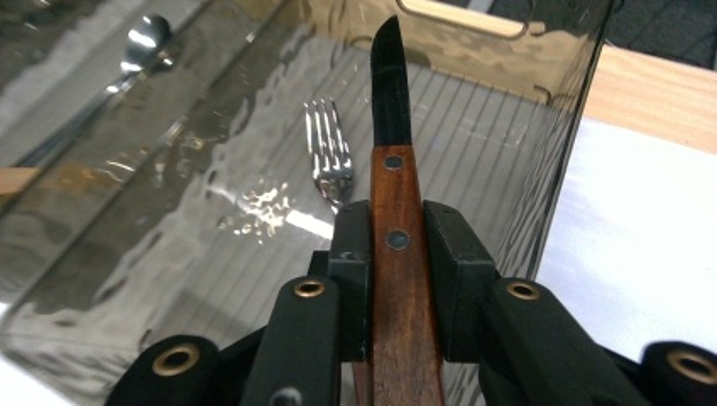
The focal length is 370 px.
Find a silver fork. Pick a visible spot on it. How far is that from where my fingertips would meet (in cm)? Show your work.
Where the fingertips would meet: pixel (386, 231), depth ≈ 11.2 cm
Silver fork: pixel (328, 161), depth ≈ 23.0 cm
Forward = object depth - fingertip depth = 23.0 - 11.2 = 11.8 cm
Right of the fingertips ≈ -2.7 cm
Down from the fingertips ≈ -3.5 cm
Total distance = sqrt(forward^2 + right^2 + down^2) = sqrt(11.8^2 + (-2.7)^2 + (-3.5)^2) = 12.6 cm
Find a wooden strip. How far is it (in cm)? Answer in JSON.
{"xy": [651, 93], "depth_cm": 23.8}
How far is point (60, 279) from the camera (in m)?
0.13
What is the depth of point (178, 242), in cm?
18.7
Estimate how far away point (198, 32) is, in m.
0.19
